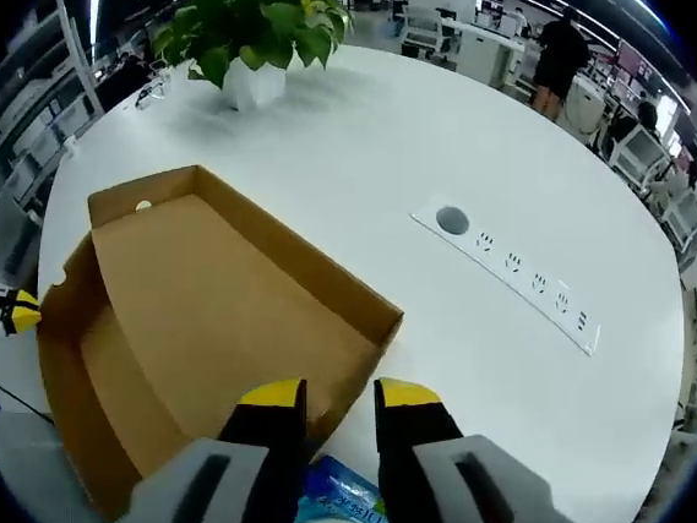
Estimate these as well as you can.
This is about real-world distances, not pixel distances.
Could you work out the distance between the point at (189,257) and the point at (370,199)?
Approximately 206 mm.
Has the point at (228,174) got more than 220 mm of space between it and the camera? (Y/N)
Y.
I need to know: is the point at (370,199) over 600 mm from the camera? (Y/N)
N.
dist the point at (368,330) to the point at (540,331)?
Approximately 190 mm.
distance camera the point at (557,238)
Approximately 270 mm.
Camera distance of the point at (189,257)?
Approximately 205 mm.
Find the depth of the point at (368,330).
Approximately 201 mm.
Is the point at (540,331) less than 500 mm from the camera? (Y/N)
Y.
